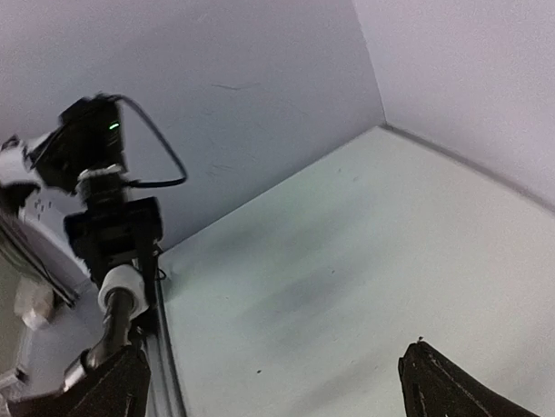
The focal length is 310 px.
Prompt: How far from the camera would you say the spot at pixel (346, 314) is?
Response: roughly 44.1 centimeters

Prompt: Camera-to-fitting at (124, 284) range?
Response: roughly 23.7 centimeters

Prompt: I'm checking: the spot at pixel (470, 49) further than 20 centimeters from the camera? Return a boolean.
Response: true

